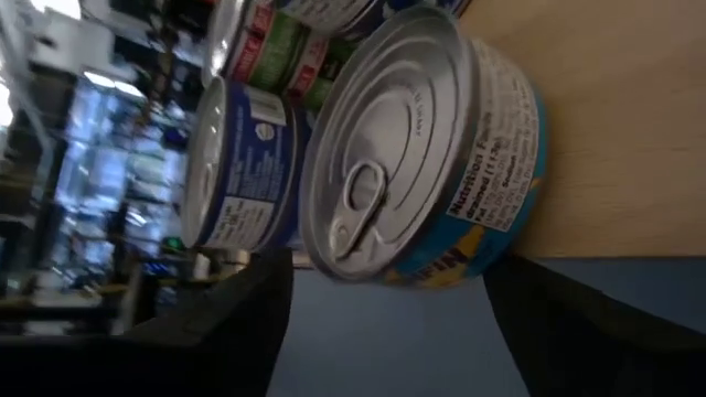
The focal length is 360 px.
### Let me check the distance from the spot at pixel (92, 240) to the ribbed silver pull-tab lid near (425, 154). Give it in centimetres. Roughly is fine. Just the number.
467

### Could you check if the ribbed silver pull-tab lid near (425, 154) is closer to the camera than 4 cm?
No

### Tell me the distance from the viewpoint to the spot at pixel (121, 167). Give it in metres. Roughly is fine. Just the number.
3.84

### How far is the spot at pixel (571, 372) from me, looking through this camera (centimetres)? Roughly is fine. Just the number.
7

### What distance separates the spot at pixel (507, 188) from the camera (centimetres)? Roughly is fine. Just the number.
9

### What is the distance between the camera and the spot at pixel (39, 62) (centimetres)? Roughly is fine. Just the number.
349

